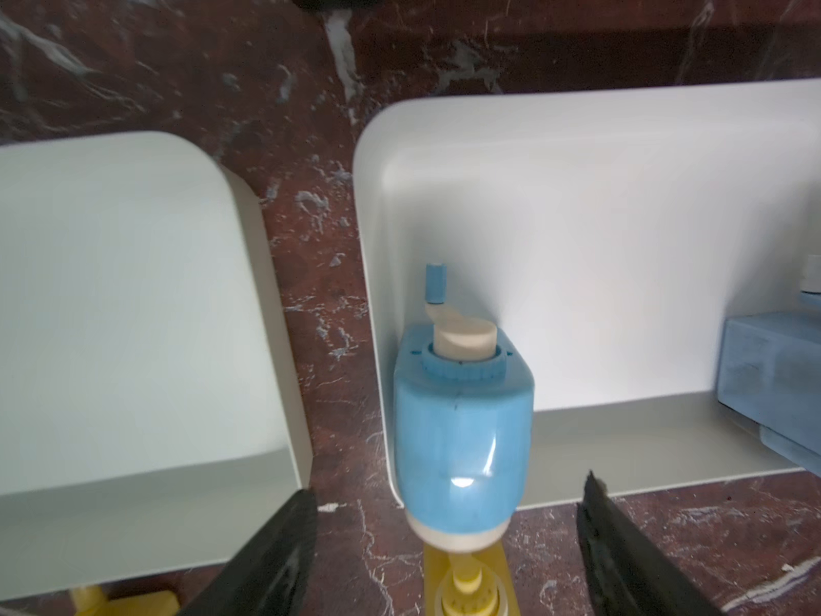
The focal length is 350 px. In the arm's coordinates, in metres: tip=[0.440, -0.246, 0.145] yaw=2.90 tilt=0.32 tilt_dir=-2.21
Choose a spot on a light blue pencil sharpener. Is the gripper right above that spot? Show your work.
Light blue pencil sharpener: at (462, 396)
Where the gripper would land: (437, 446)
Gap right in the picture ≈ 0.009 m
Gap up in the picture ≈ 0.017 m
Picture right, in the arm's axes = (cos(yaw), sin(yaw)) = (cos(2.90), sin(2.90)) = (-0.971, 0.239)
Picture up, in the arm's axes = (-sin(yaw), cos(yaw)) = (-0.239, -0.971)
Move = gap right × picture right + gap up × picture up = 0.009 × (-0.971, 0.239) + 0.017 × (-0.239, -0.971) = (-0.013, -0.014) m
Goal = tip + move = (0.440, -0.246) + (-0.013, -0.014) = (0.427, -0.260) m
Length of the move = √((-0.013)² + (-0.014)²) = 0.019 m
Lined up (within 0.02 m)? 0.019 < 0.02, so yes
